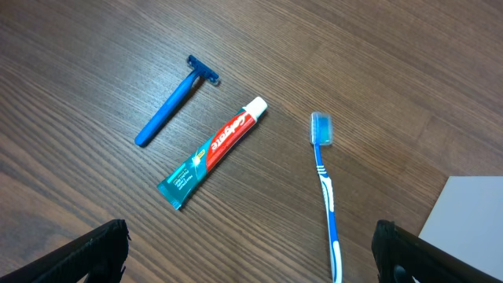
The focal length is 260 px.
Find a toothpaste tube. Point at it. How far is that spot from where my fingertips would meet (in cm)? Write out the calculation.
Where the fingertips would meet: pixel (249, 232), depth: about 9.5 cm
Toothpaste tube: pixel (181, 183), depth: about 26.1 cm
Ahead = object depth - fingertip depth = 26.1 - 9.5 = 16.6 cm
Right of the fingertips: about -7.2 cm
Down from the fingertips: about 0.9 cm
Distance = sqrt(ahead^2 + right^2 + down^2) = sqrt(16.6^2 + (-7.2)^2 + 0.9^2) = 18.1 cm
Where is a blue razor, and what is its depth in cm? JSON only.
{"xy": [203, 71], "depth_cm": 28.1}
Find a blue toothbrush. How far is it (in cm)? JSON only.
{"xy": [320, 118], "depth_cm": 28.5}
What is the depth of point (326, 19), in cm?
31.7
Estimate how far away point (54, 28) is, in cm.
28.4
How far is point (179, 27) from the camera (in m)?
0.298
